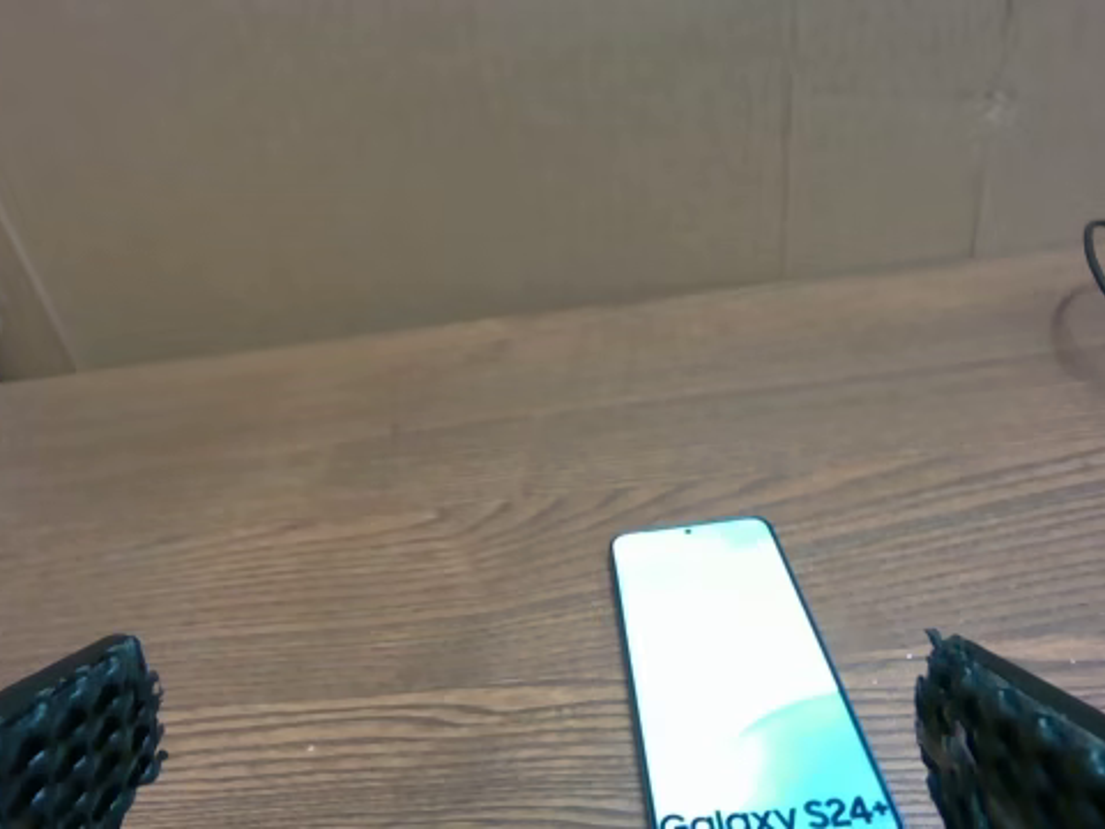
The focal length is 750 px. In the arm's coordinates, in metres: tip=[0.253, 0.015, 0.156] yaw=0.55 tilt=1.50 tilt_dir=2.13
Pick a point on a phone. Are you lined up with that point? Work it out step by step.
Phone: pixel (756, 751)
Where the gripper would land, going straight down: below the picture
Offset right in the picture ≈ 0.061 m
Offset up in the picture ≈ 0.095 m
Picture right, in the arm's axes = (cos(yaw), sin(yaw)) = (cos(0.55), sin(0.55)) = (0.853, 0.523)
Picture up, in the arm's axes = (-sin(yaw), cos(yaw)) = (-0.523, 0.853)
Move = offset right × picture right + offset up × picture up = 0.061 × (0.853, 0.523) + 0.095 × (-0.523, 0.853) = (0.002, 0.113) m
Target = tip + move = (0.253, 0.015) + (0.002, 0.113) = (0.255, 0.128) m
Length of the move = √(0.002² + 0.113²) = 0.113 m
Lined up (within 0.02 m)? 0.113 ≥ 0.02, so no
